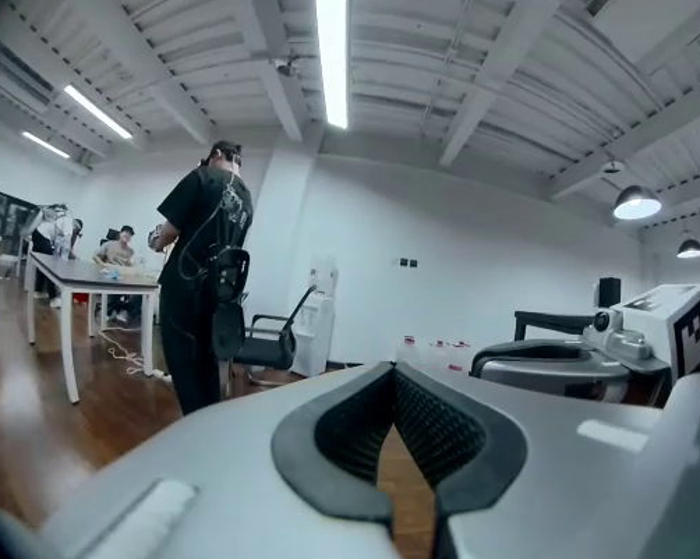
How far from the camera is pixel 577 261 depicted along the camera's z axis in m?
1.630

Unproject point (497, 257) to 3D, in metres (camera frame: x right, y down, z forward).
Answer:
(1.498, -0.219, 1.818)

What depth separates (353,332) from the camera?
77.53 inches

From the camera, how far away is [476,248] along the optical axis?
6.092 ft

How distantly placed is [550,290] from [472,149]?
6.130 ft

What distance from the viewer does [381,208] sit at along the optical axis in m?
1.999

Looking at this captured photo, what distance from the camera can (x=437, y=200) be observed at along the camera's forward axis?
193.2 centimetres

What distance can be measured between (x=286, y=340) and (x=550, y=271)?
8.701ft

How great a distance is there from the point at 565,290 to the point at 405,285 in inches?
76.33

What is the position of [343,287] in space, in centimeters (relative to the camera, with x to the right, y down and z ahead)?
(-6.1, 7.9, 199.9)

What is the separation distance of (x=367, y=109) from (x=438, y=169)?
3.310 ft

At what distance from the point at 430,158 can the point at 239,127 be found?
7.828 ft

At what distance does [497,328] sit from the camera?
70.30 inches

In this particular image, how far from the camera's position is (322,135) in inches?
80.99

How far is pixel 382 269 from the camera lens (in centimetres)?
196.9

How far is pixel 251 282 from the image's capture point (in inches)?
78.31

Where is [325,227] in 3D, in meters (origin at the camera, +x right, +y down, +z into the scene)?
(-0.246, -0.503, 2.044)

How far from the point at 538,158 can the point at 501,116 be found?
0.828 m
